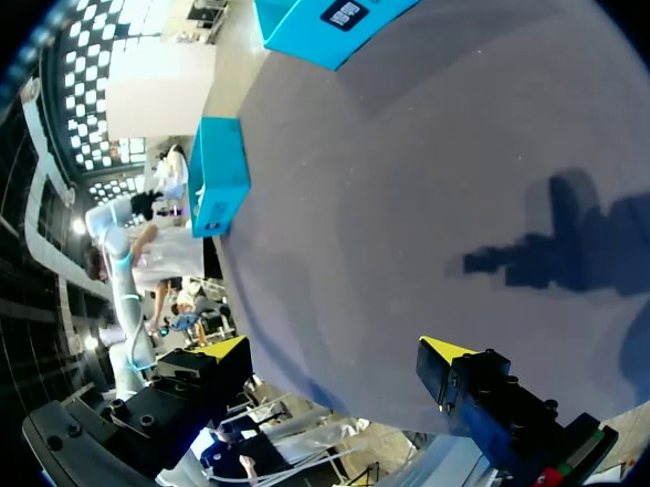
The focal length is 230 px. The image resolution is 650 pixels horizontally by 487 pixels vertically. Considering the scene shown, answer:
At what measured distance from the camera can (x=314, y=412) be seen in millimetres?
1670

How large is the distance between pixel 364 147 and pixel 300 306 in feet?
1.18

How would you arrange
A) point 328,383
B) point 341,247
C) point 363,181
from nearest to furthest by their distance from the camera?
point 363,181, point 341,247, point 328,383

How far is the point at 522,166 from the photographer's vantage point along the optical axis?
160 millimetres

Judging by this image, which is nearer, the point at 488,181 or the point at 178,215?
the point at 488,181

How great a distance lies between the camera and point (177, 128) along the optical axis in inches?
193.35

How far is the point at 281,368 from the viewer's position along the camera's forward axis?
67.2 centimetres

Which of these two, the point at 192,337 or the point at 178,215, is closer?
the point at 192,337

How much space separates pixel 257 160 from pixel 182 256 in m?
1.19

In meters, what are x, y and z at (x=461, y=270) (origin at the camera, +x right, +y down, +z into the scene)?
(0.155, 0.029, 0.231)

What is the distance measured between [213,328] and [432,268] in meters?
4.83

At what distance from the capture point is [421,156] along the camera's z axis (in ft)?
0.82

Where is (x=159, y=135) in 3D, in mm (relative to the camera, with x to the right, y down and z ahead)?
(-4601, -3064, 4733)

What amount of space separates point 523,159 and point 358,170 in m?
0.23

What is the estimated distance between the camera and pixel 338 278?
0.40 m

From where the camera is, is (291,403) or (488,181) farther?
(291,403)

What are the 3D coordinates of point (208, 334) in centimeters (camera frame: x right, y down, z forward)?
(-239.1, 180.0, 403.8)

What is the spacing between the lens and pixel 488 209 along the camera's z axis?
7.82 inches

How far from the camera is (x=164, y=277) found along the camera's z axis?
1.37 metres

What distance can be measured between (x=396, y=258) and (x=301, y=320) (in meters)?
0.31

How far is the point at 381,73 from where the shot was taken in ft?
0.88

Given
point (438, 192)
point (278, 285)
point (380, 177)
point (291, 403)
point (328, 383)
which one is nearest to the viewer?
point (438, 192)

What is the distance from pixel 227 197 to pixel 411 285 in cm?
57.5
